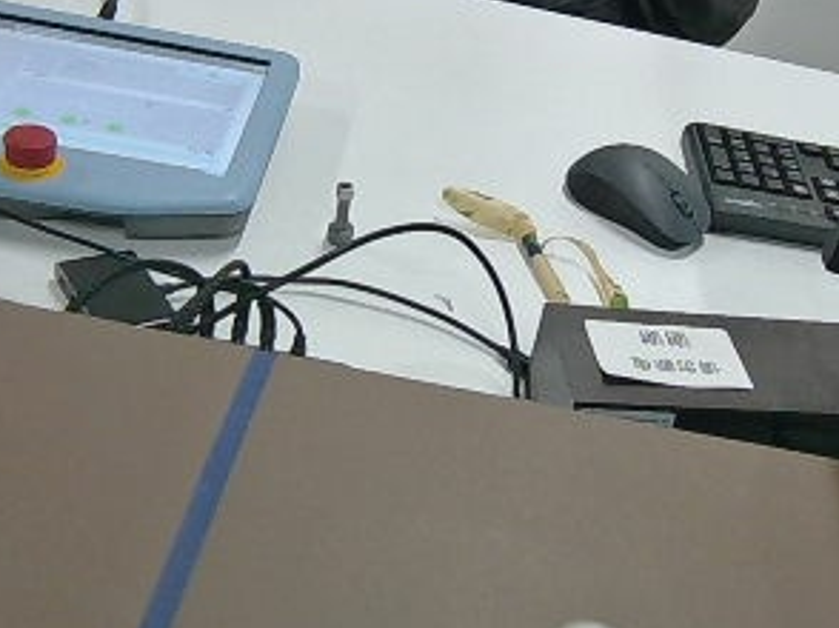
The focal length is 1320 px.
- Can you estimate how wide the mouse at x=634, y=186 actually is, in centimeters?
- Maybe 5.8 centimeters.
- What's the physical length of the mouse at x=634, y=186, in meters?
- 0.101 meters or so.
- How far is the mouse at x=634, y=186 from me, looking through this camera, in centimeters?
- The mouse at x=634, y=186 sits about 89.6 centimeters away.
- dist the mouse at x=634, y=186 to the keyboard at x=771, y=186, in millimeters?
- They're about 121 millimeters apart.
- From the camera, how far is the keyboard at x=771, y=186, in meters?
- The keyboard at x=771, y=186 sits about 0.958 meters away.
